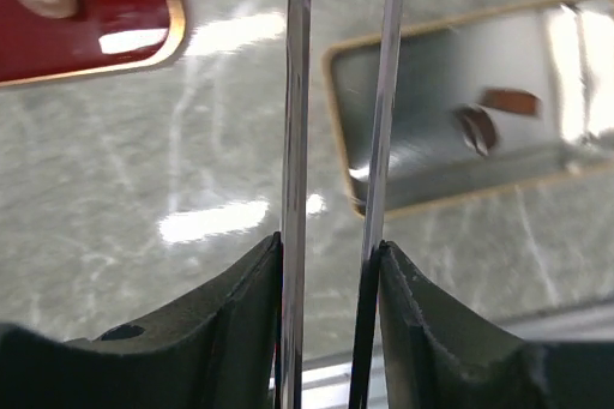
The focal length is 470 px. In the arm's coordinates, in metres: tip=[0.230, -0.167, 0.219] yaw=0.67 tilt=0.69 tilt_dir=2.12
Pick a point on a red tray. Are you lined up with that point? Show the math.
Red tray: pixel (112, 16)
Where the gripper would land, going straight down: (316, 161)
Error right in the picture ≈ -0.138 m
Error up in the picture ≈ 0.101 m
Picture right, in the arm's axes = (cos(yaw), sin(yaw)) = (cos(0.67), sin(0.67)) = (0.784, 0.621)
Picture up, in the arm's axes = (-sin(yaw), cos(yaw)) = (-0.621, 0.784)
Move = error right * picture right + error up * picture up = -0.138 * (0.784, 0.621) + 0.101 * (-0.621, 0.784) = (-0.171, -0.007) m
New position = tip + move = (0.230, -0.167) + (-0.171, -0.007) = (0.059, -0.174) m
Distance to move = sqrt((-0.171)^2 + (-0.007)^2) = 0.171 m
Lined up (within 0.02 m)? 0.171 >= 0.02, so no
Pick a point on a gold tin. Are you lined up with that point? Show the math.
Gold tin: pixel (429, 100)
Where the gripper would land, going straight down: (316, 161)
Error right in the picture ≈ 0.084 m
Error up in the picture ≈ 0.046 m
Picture right, in the arm's axes = (cos(yaw), sin(yaw)) = (cos(0.67), sin(0.67)) = (0.784, 0.621)
Picture up, in the arm's axes = (-sin(yaw), cos(yaw)) = (-0.621, 0.784)
Move = error right * picture right + error up * picture up = 0.084 * (0.784, 0.621) + 0.046 * (-0.621, 0.784) = (0.037, 0.088) m
New position = tip + move = (0.230, -0.167) + (0.037, 0.088) = (0.267, -0.079) m
Distance to move = sqrt(0.037^2 + 0.088^2) = 0.095 m
Lined up (within 0.02 m)? 0.095 >= 0.02, so no
